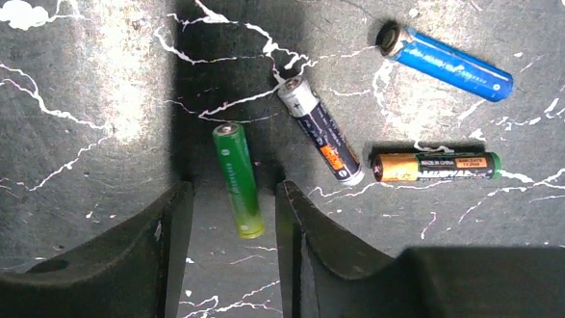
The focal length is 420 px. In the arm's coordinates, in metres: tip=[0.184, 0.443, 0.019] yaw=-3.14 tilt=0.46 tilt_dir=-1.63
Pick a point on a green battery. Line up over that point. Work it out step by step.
Green battery: pixel (227, 134)
Where the gripper would land: (230, 188)
Gap right in the picture ≈ 0.000 m
Gap up in the picture ≈ 0.023 m
Picture right, in the arm's axes = (cos(yaw), sin(yaw)) = (cos(-3.14), sin(-3.14)) = (-1.000, -0.002)
Picture up, in the arm's axes = (-sin(yaw), cos(yaw)) = (0.002, -1.000)
Move = gap right * picture right + gap up * picture up = 0.000 * (-1.000, -0.002) + 0.023 * (0.002, -1.000) = (0.000, -0.023) m
Goal = tip + move = (0.184, 0.443) + (0.000, -0.023) = (0.184, 0.420) m
Length of the move = sqrt(0.000^2 + (-0.023)^2) = 0.023 m
Lined up before the move (within 0.02 m)? 0.023 >= 0.02, so no
